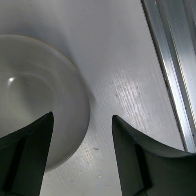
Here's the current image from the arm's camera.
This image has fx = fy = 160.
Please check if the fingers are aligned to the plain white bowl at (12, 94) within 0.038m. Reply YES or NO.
NO.
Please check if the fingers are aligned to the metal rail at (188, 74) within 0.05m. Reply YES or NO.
NO.
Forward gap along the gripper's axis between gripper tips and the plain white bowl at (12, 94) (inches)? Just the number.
0.8
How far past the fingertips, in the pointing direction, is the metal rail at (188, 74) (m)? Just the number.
0.065
